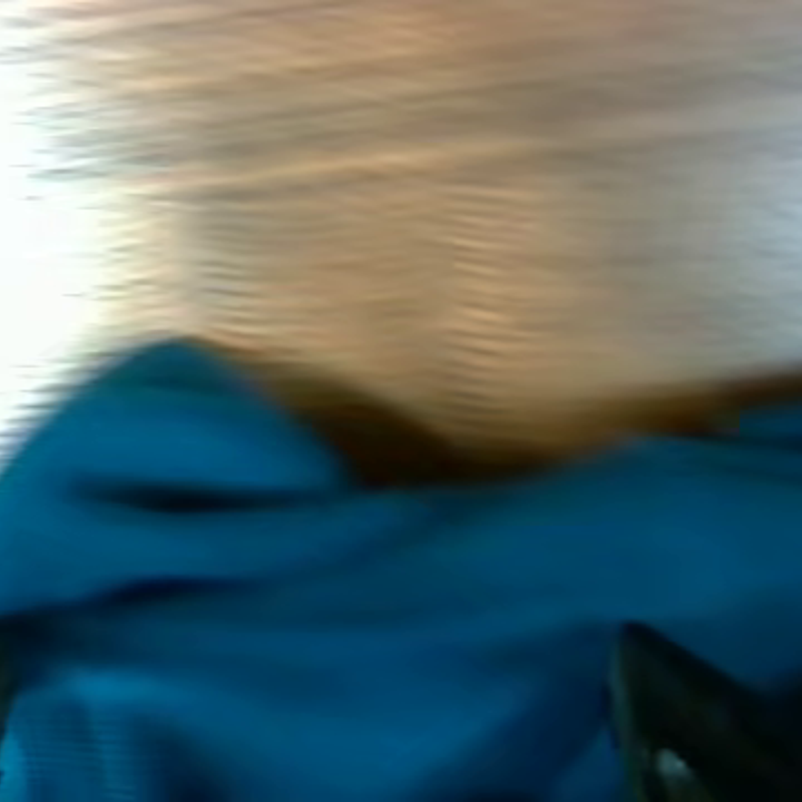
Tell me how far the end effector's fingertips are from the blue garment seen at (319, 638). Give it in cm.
2 cm, roughly.
